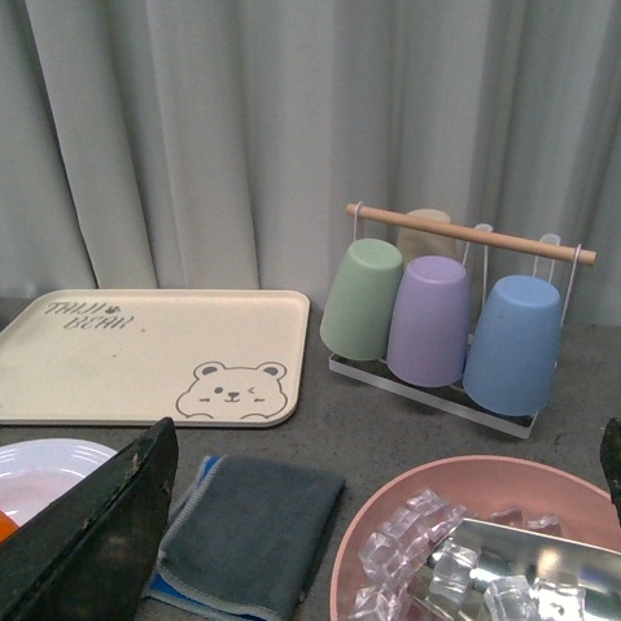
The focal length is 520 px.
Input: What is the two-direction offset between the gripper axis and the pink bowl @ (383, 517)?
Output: Right: 2.1cm / down: 19.9cm.
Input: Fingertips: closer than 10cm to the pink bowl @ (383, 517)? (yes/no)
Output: No.
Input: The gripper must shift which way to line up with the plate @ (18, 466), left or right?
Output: Left.
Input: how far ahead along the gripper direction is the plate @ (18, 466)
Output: 23.4cm.
